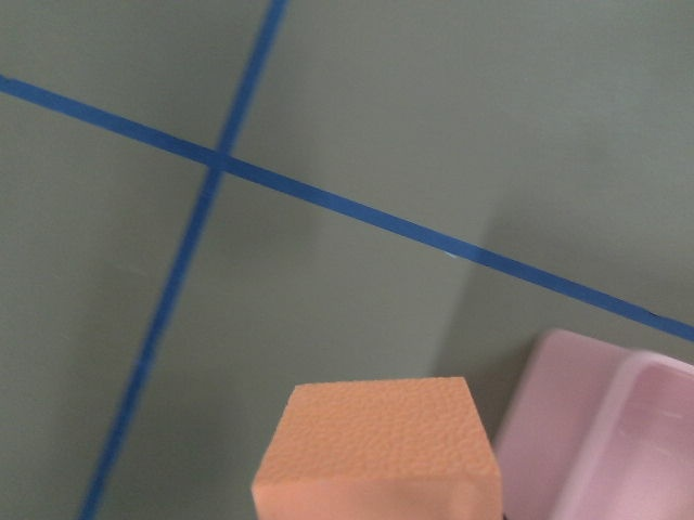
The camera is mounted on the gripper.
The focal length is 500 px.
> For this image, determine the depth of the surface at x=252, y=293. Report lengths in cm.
Maybe 30.6 centimeters.
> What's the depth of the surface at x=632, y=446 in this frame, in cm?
Somewhere near 33.0 centimeters.
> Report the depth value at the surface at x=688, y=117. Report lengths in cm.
About 31.5 centimeters from the camera.
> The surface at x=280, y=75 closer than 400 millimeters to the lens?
yep
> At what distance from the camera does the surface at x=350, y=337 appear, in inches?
12.3 inches.
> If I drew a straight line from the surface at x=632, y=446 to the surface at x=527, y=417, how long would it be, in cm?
Close to 8.1 centimeters.
